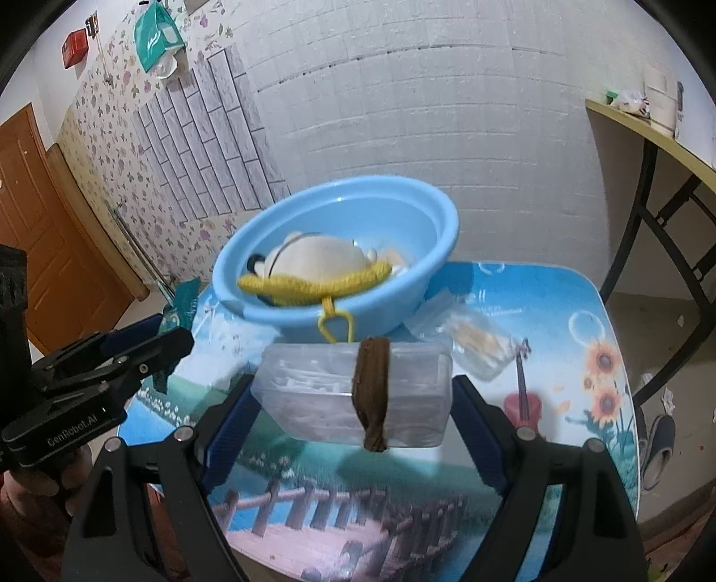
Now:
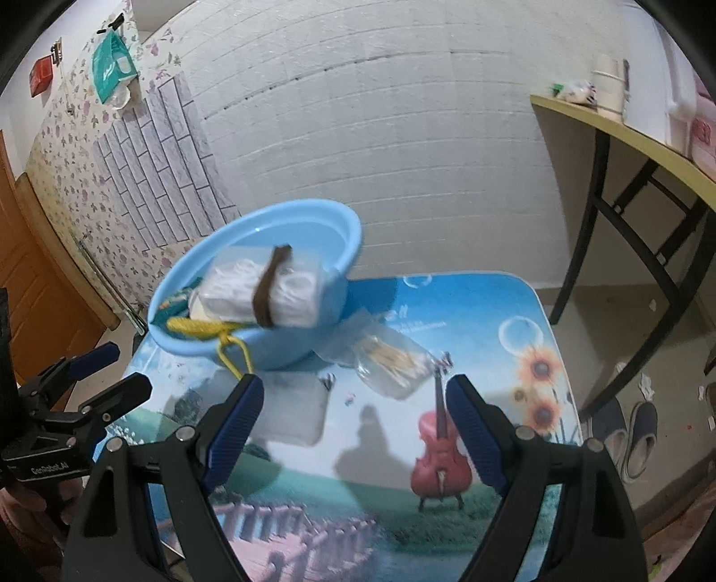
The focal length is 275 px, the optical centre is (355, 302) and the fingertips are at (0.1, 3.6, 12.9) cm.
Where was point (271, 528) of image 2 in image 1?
[350, 515]
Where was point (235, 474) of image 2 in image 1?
[307, 458]
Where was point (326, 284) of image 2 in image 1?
[431, 263]
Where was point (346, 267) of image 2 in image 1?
[449, 248]
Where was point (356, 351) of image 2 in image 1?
[445, 330]
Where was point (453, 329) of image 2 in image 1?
[529, 317]
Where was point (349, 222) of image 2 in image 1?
[441, 203]
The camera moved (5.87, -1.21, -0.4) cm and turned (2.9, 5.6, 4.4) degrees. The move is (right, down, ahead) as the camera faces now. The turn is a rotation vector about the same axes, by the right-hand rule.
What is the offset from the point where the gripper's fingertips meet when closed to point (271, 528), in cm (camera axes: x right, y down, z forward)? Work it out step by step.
In image 1: (350, 515)
Lens distortion: too large to triangulate
Depth by eye ~ 15.3 cm
Right of the camera ~ -6.5 cm
Down from the camera ~ 17.8 cm
From the fingertips = (right, down, depth) - fingertips = (-6.5, 17.8, 15.3) - (0.1, 3.6, 12.9) = (-6.6, 14.2, 2.4) cm
Between the fingers? no
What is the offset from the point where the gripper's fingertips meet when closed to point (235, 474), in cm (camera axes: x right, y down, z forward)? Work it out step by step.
In image 1: (307, 458)
Lens distortion: too large to triangulate
Depth by eye ~ 19.2 cm
Right of the camera ~ -10.6 cm
Down from the camera ~ 15.3 cm
From the fingertips = (right, down, depth) - fingertips = (-10.6, 15.3, 19.2) - (0.1, 3.6, 12.9) = (-10.7, 11.7, 6.3) cm
Between the fingers? no
